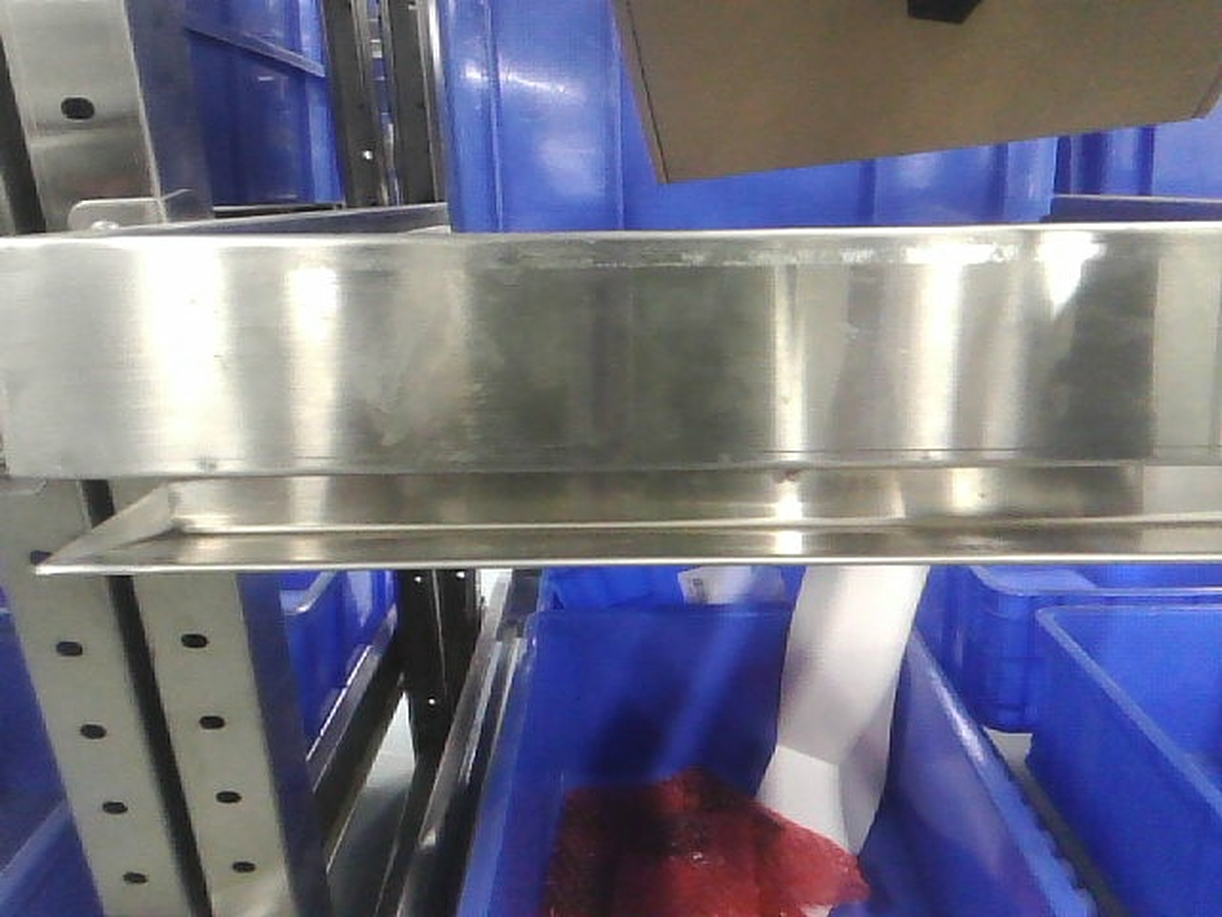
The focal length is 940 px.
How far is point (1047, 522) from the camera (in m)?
0.31
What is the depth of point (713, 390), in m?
0.27
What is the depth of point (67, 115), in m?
0.37
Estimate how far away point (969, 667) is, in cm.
104.0
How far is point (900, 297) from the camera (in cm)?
26.3
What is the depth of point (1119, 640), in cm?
89.9
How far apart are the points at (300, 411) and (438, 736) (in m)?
1.11
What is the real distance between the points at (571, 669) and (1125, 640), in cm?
53.2
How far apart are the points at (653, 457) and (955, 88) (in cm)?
21.2
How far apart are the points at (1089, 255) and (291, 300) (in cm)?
22.3
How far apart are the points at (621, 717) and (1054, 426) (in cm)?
69.5
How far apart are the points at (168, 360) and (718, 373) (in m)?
0.16
